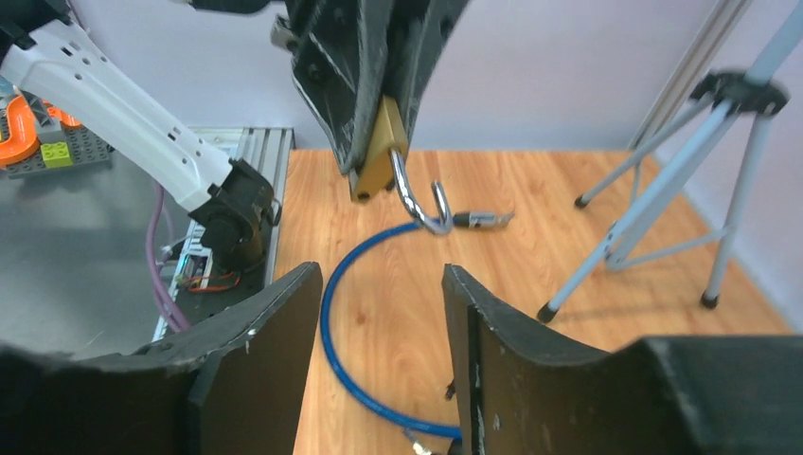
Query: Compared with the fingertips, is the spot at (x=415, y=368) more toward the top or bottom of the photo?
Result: bottom
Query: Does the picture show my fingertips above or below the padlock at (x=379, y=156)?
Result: below
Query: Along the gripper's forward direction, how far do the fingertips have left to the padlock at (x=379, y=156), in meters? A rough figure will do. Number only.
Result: 0.04
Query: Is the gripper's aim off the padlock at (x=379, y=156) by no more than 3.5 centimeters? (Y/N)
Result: Y
